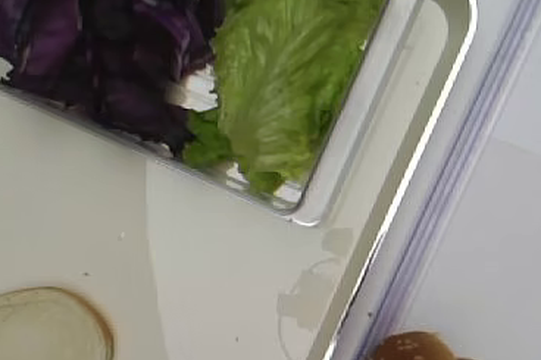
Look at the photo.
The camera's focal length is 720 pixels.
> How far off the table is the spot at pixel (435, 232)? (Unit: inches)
It's 0.0 in up.
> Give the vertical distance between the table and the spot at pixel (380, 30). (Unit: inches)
Its height is 1.3 in.
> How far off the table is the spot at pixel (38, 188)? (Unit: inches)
Its height is 0.0 in.
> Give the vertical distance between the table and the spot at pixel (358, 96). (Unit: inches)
Its height is 1.1 in.
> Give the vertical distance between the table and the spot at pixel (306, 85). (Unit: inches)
It's 1.8 in up.
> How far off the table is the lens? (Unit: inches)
The camera is at 14.5 in.
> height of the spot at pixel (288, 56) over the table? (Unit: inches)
It's 1.9 in up.
